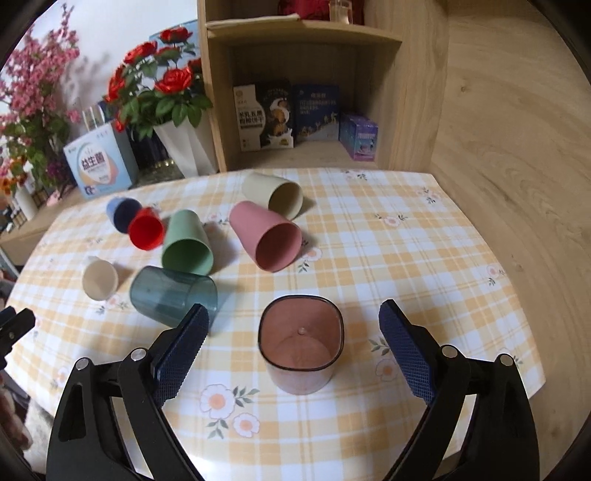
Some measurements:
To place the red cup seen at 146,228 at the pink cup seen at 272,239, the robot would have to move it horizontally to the right in the image.
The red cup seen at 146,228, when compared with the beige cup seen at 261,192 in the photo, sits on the left.
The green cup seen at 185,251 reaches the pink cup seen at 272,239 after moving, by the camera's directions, 130 mm to the right, 17 mm up and 12 mm forward.
